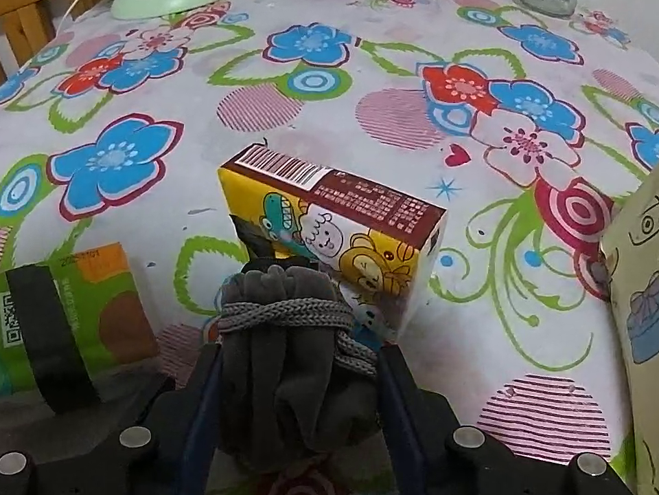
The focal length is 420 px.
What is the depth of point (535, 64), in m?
0.281
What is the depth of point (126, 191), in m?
0.207
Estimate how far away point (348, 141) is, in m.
0.220
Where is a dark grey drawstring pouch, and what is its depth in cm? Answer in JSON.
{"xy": [298, 385], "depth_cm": 10.2}
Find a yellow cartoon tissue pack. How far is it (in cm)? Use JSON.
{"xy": [371, 236], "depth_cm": 11.5}
